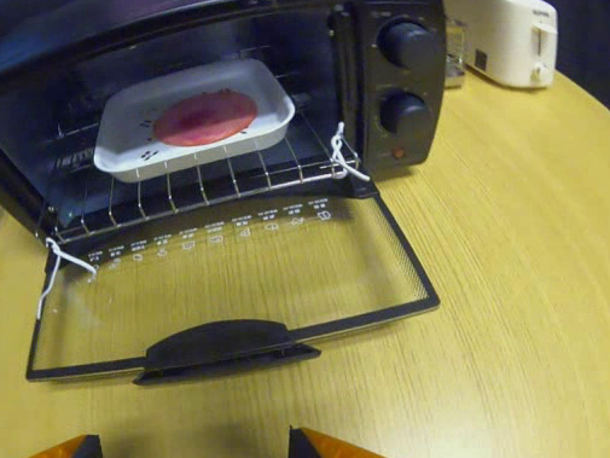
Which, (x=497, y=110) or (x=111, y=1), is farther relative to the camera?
(x=497, y=110)

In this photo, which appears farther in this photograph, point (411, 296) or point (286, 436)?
point (411, 296)

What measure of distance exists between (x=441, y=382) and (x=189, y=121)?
0.27m

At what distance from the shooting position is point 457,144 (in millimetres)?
368

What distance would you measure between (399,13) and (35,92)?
31.5 cm

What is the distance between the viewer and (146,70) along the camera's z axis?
372mm

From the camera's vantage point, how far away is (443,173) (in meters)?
0.34

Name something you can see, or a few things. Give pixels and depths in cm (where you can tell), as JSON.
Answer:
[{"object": "wooden table", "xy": [558, 288]}, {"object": "black handle", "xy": [225, 349], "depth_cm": 21.3}, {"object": "white tray", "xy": [146, 114], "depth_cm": 29.7}, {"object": "black toaster oven", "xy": [377, 23], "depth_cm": 20.8}]

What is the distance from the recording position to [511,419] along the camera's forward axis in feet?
0.65

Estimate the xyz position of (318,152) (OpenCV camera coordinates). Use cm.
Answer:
(1.2, -6.3, 28.5)

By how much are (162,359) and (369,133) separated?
0.22m

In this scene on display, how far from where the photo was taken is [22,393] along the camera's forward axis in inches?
8.63

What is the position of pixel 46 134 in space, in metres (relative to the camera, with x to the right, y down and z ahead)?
(-0.227, -0.110, 0.299)

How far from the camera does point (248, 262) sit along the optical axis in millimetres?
289

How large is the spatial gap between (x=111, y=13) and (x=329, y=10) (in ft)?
0.43

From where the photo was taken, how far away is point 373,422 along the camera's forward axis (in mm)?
207

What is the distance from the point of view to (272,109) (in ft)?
0.91

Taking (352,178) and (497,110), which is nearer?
(352,178)
